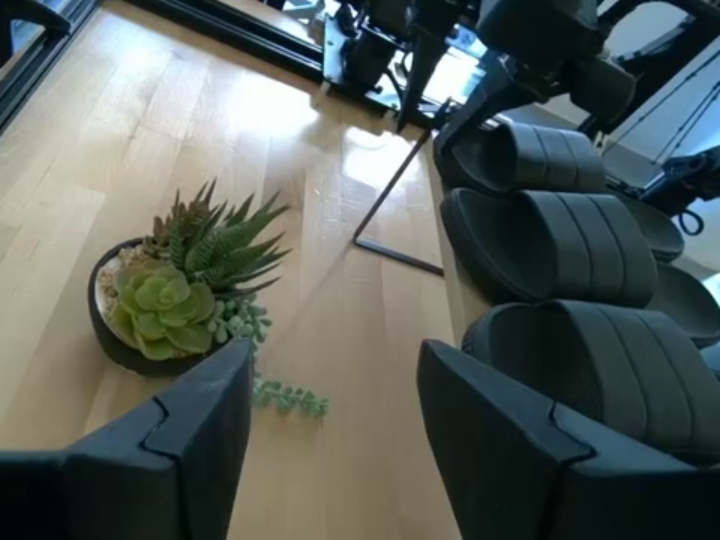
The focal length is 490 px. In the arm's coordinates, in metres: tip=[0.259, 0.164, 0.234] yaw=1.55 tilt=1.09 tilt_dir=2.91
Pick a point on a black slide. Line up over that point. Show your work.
Black slide: pixel (548, 245)
Where the gripper would land: below the image
Error right in the image ≈ 0.169 m
Error up in the image ≈ 0.141 m
Image right, in the arm's axes = (cos(yaw), sin(yaw)) = (cos(1.55), sin(1.55)) = (0.021, 1.000)
Image up, in the arm's axes = (-sin(yaw), cos(yaw)) = (-1.000, 0.021)
Move = error right × image right + error up × image up = 0.169 × (0.021, 1.000) + 0.141 × (-1.000, 0.021) = (-0.137, 0.172) m
Target = tip + move = (0.259, 0.164) + (-0.137, 0.172) = (0.122, 0.336) m
Distance to move = √((-0.137)² + 0.172²) = 0.220 m
Lined up before the move (within 0.02 m)? 0.220 ≥ 0.02, so no
